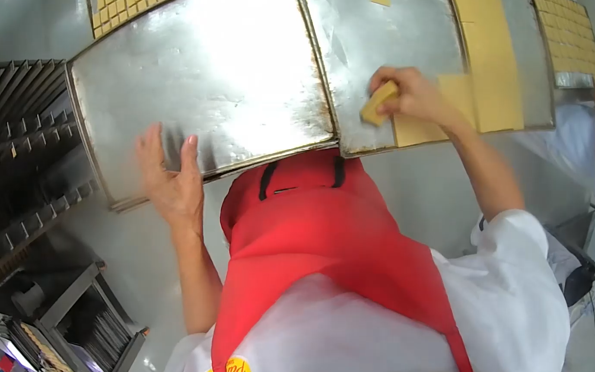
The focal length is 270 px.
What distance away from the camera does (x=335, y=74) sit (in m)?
0.465

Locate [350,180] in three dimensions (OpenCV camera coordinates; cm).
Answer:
(12.3, -1.3, 60.9)

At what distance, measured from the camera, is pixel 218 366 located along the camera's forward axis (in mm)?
192

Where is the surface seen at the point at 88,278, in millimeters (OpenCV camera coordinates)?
(-1478, 623, 1364)

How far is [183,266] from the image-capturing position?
33.6cm

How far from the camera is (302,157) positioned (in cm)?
63.9

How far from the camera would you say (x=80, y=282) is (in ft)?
4.236

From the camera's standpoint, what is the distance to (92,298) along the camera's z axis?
1.315 m

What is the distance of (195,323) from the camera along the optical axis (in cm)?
34.2

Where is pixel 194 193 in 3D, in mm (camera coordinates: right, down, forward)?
(-131, 8, 322)

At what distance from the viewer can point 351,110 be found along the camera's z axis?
49.0 cm

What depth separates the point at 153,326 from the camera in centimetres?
176.0

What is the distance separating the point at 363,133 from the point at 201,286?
0.396m
